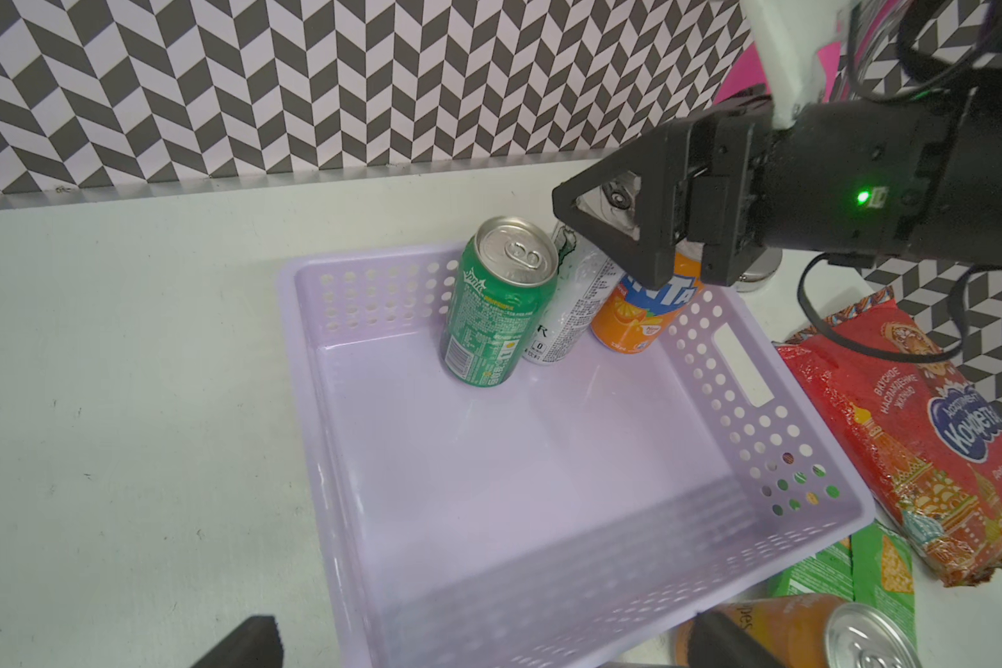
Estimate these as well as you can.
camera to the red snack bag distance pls 0.383 metres.
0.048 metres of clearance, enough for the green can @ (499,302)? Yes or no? No.
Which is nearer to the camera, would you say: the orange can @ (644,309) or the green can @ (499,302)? The green can.
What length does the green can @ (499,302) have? 0.121 metres.
